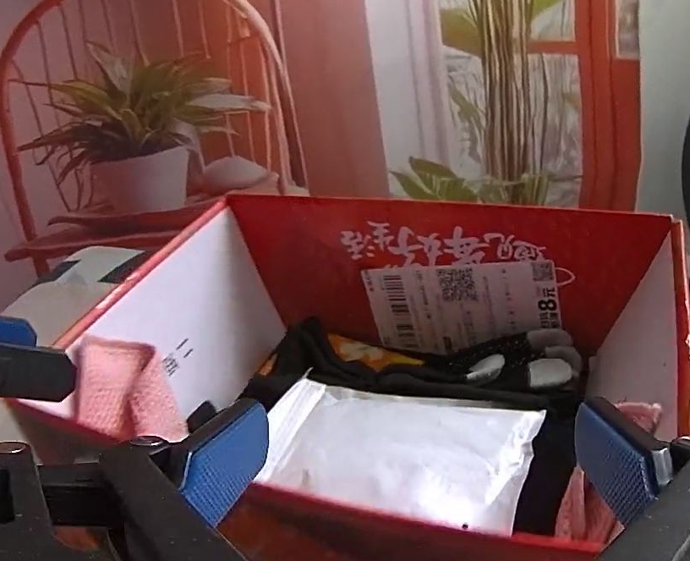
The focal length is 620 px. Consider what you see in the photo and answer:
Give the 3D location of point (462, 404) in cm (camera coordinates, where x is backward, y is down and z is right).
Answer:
(-33.9, 6.8, 6.3)

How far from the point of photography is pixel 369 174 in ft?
2.811

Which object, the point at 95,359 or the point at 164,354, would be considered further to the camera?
the point at 164,354

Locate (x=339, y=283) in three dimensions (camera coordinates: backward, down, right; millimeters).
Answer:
(-441, 2, -4)

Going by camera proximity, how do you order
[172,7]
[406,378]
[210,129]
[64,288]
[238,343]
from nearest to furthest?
[406,378], [238,343], [64,288], [172,7], [210,129]

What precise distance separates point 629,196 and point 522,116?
0.742 ft

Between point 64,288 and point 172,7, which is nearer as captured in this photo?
point 64,288

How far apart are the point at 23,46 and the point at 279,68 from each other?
13.84 inches

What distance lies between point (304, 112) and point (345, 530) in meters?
0.679

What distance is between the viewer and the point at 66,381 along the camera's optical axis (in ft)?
0.718

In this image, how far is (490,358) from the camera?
367 mm

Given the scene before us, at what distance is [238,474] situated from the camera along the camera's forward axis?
12.1cm

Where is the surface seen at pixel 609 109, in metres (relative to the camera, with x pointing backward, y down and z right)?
(-0.822, -0.244, 0.372)

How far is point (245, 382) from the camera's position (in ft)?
1.447

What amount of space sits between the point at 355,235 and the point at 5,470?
0.347 m

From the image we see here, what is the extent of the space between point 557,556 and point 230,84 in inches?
28.62

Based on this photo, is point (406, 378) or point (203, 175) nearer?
point (406, 378)

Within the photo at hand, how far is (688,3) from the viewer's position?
3.434 ft

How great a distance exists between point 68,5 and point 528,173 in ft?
2.203

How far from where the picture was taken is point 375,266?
1.381 feet

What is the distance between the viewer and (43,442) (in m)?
0.283

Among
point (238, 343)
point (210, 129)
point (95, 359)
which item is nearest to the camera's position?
point (95, 359)

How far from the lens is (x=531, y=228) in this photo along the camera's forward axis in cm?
36.2
